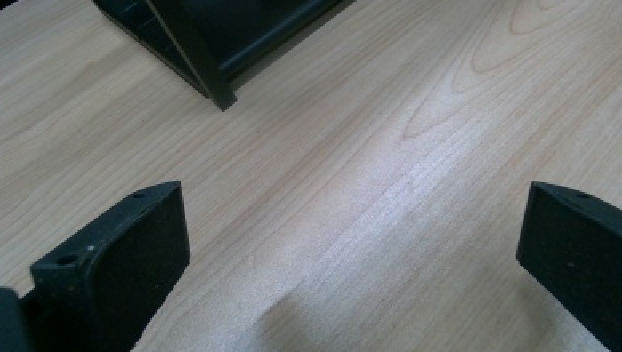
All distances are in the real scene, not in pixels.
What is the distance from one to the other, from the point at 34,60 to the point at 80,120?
124 mm

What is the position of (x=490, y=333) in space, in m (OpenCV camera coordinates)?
(0.049, 0.043, 0.093)

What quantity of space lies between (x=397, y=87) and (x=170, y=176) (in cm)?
11.1

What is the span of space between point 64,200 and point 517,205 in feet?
0.645

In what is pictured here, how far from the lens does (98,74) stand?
0.236 m

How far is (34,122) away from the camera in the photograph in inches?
8.72

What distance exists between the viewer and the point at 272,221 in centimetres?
13.2

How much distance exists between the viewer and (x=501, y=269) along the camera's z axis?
0.333 ft

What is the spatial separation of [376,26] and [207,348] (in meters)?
0.169

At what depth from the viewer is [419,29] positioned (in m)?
0.174

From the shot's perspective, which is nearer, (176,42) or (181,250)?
(181,250)

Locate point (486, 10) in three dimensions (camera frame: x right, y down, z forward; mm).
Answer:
(87, -82, 169)

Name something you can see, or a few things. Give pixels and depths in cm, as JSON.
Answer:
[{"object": "black rack", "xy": [194, 50], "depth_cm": 15.2}]

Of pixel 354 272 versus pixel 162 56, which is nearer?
pixel 354 272

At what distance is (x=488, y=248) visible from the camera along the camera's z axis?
10.6 cm

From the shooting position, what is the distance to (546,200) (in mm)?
73

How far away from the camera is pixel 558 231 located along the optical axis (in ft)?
0.232

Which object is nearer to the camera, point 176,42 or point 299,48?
point 176,42
